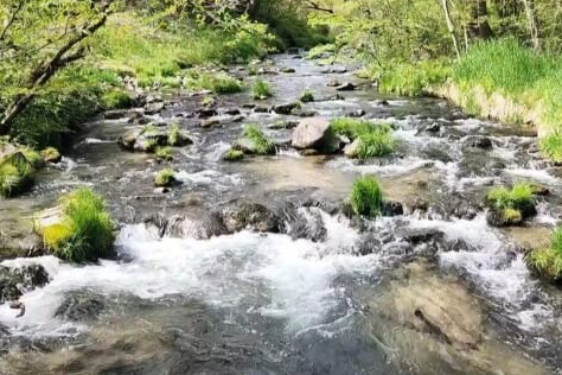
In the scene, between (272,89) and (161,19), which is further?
(272,89)

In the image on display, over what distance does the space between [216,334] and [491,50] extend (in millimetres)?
14212

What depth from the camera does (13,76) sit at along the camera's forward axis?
5651 mm

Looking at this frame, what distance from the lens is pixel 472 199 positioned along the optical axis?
1000cm

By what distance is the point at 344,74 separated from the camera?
28236 millimetres

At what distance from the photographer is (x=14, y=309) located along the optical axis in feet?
23.2

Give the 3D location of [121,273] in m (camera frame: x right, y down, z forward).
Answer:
(-2.29, 1.24, 8.22)

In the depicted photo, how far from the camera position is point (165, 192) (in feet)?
36.0

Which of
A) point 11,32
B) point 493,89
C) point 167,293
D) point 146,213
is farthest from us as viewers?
point 493,89

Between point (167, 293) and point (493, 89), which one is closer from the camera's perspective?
point (167, 293)

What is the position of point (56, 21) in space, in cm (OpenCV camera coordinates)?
(-223, -164, 578)

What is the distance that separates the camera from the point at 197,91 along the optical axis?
22.2m

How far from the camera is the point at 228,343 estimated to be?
6494 millimetres

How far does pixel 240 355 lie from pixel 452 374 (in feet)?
7.41

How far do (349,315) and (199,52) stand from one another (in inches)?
973

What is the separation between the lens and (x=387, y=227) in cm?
928

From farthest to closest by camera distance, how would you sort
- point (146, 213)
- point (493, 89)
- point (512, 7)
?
1. point (512, 7)
2. point (493, 89)
3. point (146, 213)

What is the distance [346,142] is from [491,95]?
5436 millimetres

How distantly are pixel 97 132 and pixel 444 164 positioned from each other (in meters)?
9.52

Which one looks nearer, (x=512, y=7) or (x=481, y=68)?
(x=481, y=68)

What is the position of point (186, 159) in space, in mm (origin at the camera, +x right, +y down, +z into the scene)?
(-2174, -640, 13280)

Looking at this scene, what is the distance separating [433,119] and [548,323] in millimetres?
10735

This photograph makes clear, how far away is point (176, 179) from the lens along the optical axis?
11668 mm
